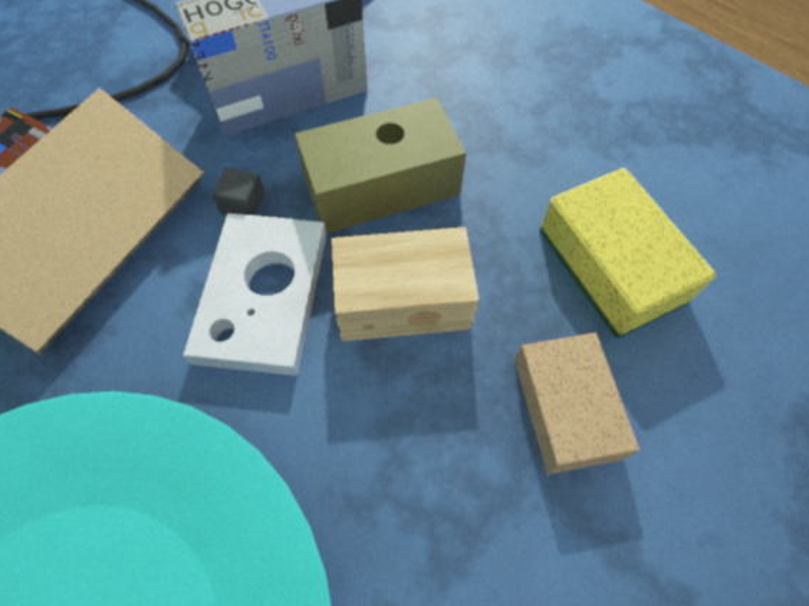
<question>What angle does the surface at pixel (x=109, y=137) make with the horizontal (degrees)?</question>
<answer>32</answer>
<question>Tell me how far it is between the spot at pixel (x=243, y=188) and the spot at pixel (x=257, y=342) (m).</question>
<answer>0.109</answer>
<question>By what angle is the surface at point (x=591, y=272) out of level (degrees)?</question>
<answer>90</answer>
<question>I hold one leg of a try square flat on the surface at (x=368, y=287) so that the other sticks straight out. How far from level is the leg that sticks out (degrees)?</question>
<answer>90</answer>
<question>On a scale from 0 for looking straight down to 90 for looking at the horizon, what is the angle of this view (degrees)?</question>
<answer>26</answer>
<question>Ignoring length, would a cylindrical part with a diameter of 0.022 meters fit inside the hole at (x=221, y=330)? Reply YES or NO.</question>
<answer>NO</answer>
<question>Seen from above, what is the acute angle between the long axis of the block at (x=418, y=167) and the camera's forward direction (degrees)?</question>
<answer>70</answer>
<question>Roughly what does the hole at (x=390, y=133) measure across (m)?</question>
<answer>0.019</answer>
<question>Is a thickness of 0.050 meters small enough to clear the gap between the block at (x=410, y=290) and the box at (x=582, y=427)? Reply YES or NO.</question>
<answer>NO</answer>
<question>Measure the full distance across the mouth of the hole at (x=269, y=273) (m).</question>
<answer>0.033</answer>
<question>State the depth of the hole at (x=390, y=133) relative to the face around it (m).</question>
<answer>0.013</answer>
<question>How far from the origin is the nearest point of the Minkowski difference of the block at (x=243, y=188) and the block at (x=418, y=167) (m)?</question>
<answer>0.030</answer>
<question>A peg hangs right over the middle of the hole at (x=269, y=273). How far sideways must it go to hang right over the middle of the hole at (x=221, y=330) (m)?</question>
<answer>0.046</answer>
